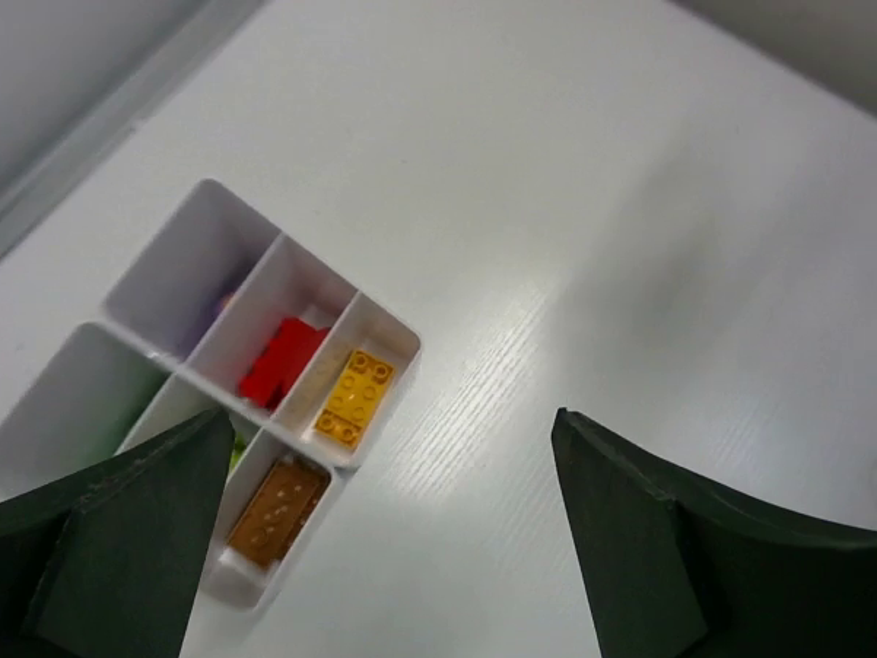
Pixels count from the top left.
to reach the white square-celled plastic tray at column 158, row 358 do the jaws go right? no
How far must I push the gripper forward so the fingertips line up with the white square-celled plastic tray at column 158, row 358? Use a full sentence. In the pointing direction, the distance still to close between the jaws and the white square-celled plastic tray at column 158, row 358 is 10.6 cm.
